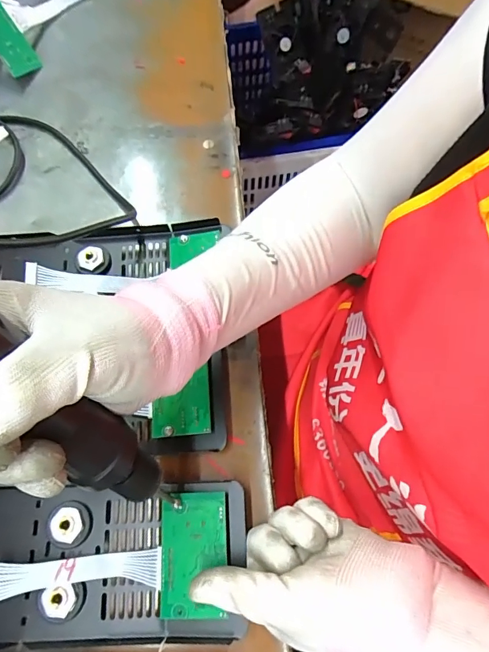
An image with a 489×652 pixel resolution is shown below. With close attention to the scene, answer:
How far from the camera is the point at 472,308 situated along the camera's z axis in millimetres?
208

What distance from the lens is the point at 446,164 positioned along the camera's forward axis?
22.7 centimetres

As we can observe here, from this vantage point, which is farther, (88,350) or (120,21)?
(120,21)

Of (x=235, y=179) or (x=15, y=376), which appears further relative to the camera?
(x=235, y=179)

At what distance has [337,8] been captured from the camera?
3.513 ft

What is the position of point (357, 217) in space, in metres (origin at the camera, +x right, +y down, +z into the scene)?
(0.078, -0.074, 0.294)

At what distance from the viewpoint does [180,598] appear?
0.258 metres

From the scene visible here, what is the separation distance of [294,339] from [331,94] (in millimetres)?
759

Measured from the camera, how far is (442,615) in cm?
20.9

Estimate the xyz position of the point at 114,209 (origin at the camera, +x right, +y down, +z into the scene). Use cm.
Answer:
(-12.5, -11.1, 40.2)

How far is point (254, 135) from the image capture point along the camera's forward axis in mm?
919

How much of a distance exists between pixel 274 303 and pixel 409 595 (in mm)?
180

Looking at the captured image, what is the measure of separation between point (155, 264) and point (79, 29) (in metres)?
0.342

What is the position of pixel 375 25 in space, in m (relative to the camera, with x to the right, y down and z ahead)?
(0.299, -0.685, 0.996)

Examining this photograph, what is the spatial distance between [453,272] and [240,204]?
231mm

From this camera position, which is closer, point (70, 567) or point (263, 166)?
point (70, 567)

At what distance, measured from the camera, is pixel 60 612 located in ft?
0.843

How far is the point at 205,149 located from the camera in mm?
434

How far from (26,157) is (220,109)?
0.207 metres

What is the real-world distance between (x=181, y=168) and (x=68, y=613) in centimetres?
38.6

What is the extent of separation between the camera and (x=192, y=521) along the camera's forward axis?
0.898ft

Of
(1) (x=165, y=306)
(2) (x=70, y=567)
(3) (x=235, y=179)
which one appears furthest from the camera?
(3) (x=235, y=179)

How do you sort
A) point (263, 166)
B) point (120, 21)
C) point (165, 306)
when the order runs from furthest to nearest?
point (263, 166) → point (120, 21) → point (165, 306)
